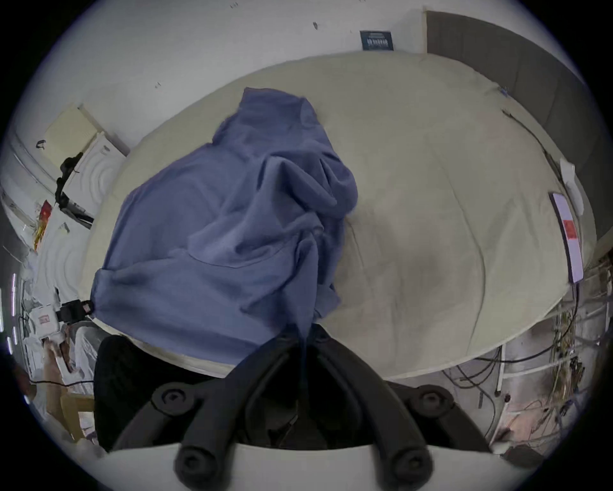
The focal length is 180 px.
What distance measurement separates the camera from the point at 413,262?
5.62 inches

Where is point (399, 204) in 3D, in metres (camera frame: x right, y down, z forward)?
(0.094, -0.042, 0.165)

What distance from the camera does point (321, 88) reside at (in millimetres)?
307

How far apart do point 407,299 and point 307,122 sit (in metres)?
0.26

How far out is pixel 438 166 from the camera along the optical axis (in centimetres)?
17.0

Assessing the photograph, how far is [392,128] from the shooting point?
20.7 centimetres

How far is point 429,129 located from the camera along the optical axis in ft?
0.63

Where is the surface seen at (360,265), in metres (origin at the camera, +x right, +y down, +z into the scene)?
(0.047, 0.017, 0.153)

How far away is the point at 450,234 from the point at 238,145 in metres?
0.30

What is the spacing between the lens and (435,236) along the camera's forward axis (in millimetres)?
145

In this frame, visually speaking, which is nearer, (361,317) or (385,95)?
(361,317)

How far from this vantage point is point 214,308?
0.527 ft

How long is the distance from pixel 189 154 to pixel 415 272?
0.43 m

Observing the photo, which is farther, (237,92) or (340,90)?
(237,92)

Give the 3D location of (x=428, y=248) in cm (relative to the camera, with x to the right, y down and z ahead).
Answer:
(11.2, 0.2, 14.3)

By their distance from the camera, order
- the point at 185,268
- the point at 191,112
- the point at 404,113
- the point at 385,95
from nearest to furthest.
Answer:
the point at 185,268 → the point at 404,113 → the point at 385,95 → the point at 191,112

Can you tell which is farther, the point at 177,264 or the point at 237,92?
the point at 237,92

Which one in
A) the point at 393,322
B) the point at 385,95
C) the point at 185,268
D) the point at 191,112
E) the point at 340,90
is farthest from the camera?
the point at 191,112

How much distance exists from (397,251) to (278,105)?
29.0 centimetres

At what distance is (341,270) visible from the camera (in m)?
0.16

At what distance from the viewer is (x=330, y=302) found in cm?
14.5

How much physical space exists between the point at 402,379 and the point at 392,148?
25.5cm

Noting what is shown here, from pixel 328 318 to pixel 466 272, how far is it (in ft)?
0.45
